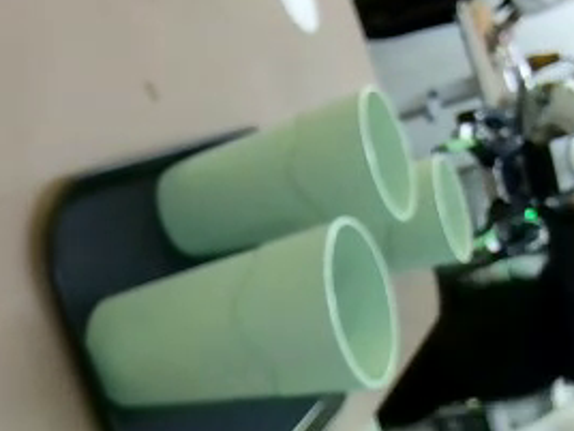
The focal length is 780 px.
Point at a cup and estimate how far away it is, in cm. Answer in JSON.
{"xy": [288, 318], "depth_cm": 36.7}
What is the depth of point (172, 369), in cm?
41.2
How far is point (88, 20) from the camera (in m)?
0.50
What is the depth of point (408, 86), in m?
2.84
